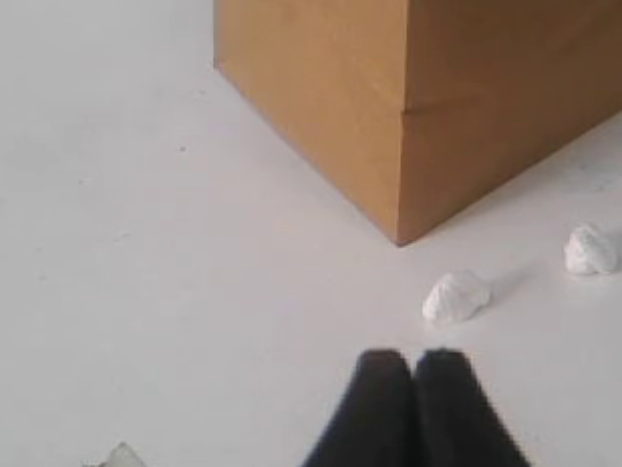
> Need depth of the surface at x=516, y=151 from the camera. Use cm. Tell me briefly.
The surface at x=516, y=151 sits about 42.5 cm away.
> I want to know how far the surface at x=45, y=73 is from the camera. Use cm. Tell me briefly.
About 57.9 cm from the camera.
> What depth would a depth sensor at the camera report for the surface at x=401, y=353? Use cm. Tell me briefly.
About 35.8 cm from the camera.
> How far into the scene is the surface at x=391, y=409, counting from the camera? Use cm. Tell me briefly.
Estimated at 10.0 cm.
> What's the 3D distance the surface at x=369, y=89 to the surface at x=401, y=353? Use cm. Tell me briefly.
They're about 10.1 cm apart.
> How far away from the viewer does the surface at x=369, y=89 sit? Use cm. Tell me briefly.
Its depth is about 37.9 cm.
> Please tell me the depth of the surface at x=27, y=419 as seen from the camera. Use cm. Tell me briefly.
About 36.5 cm from the camera.
